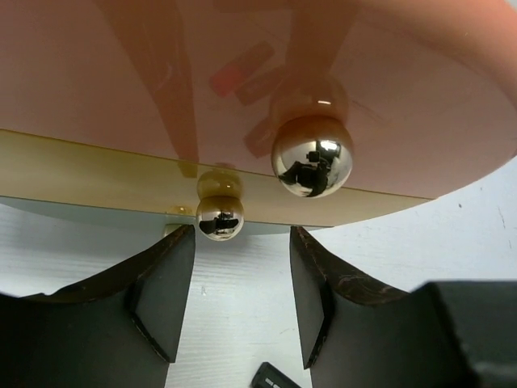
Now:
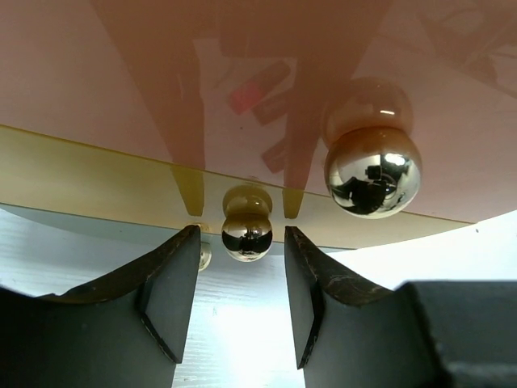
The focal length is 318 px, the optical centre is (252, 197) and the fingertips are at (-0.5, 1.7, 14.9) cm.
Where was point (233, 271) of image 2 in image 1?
[219, 251]
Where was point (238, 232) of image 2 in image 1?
[212, 214]
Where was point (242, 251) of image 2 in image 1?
[216, 231]
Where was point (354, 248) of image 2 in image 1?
[330, 226]
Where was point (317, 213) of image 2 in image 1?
[283, 194]
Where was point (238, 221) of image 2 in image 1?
[212, 203]
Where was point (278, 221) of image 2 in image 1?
[249, 203]
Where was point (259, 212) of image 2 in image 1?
[231, 195]
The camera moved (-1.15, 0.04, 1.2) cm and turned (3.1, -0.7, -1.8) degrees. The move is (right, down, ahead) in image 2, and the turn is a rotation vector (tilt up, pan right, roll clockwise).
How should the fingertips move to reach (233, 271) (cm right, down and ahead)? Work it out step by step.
In image 1: (219, 251)
Lens distortion: small, but the point shifts too little to triangulate reliably
Depth by eye ≈ 27.7 cm
Right of the camera = (x - centre x) * depth / focal length = (233 - 252) * 27.7 / 318 = -1.7 cm
Down from the camera = (y - centre y) * depth / focal length = (271 - 197) * 27.7 / 318 = 6.4 cm
Offset = (right, down, depth) - fingertips = (-1.7, 6.4, 27.7) - (-0.5, 1.7, 14.9) = (-1.2, 4.7, 12.8) cm
If I closed now, would that point be between the fingertips? no
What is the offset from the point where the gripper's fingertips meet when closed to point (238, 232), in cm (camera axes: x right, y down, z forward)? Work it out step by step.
In image 1: (212, 214)
Lens distortion: small
Corrected for the turn = (212, 214) rotated by (-3.1, 0.7, 1.8) degrees = (215, 230)
Parallax in x = 215 - 238 = -23 px
Pixels from centre = 215 - 252 = -37 px
Depth = (focal length * move right - pixels from centre * move ahead) / parallax = (318 * (-1.15) - (-37) * 1.2) / (-23) = (-365.7 - (-44.4)) / (-23) = -321.3 / (-23) = 14.0 cm
Right of the camera = (x - centre x) * depth / focal length = (238 - 252) * 14.0 / 318 = -0.6 cm
Down from the camera = (y - centre y) * depth / focal length = (232 - 197) * 14.0 / 318 = 1.5 cm
Offset = (right, down, depth) - fingertips = (-0.6, 1.5, 14.0) - (-0.5, 1.7, 14.9) = (-0.1, -0.2, -0.9) cm
If I closed now, would that point be between the fingertips? yes
